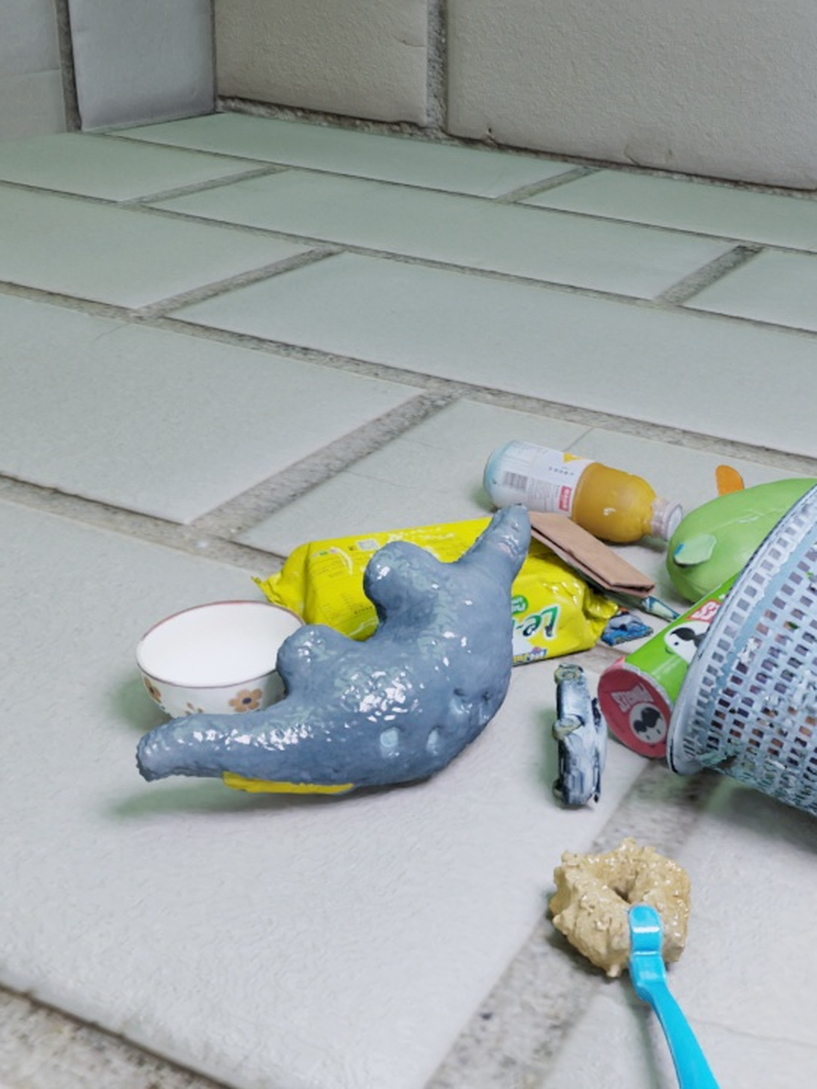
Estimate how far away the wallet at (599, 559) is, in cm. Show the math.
Edge pixels: (529, 512), (642, 597)
Physical size ≈ 11.3 cm
Size in pixels = sqrt((642 - 529)^2 + (597 - 512)^2) = 141 px
Focal length ≈ 1390 px
Distance from the camera = focal length * physical size / size in pixels = 1390 * 11.3 / 141 = 111.4 cm
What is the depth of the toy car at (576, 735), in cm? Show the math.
Edge pixels: (580, 665), (580, 807)
Physical size ≈ 9.5 cm
Size in pixels = 807 - 665 = 142 px
Distance from the camera = focal length * physical size / size in pixels = 1390 * 9.5 / 142 = 93.0 cm
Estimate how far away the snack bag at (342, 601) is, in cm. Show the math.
Edge pixels: (283, 562), (619, 610)
Physical size ≈ 26.3 cm
Size in pixels = sqrt((619 - 283)^2 + (610 - 562)^2) = 339 px
Distance from the camera = focal length * physical size / size in pixels = 1390 * 26.3 / 339 = 107.8 cm
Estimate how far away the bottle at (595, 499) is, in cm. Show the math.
Edge pixels: (486, 465), (679, 524)
Physical size ≈ 18.6 cm
Size in pixels = sqrt((679 - 486)^2 + (524 - 465)^2) = 202 px
Distance from the camera = focal length * physical size / size in pixels = 1390 * 18.6 / 202 = 128.0 cm
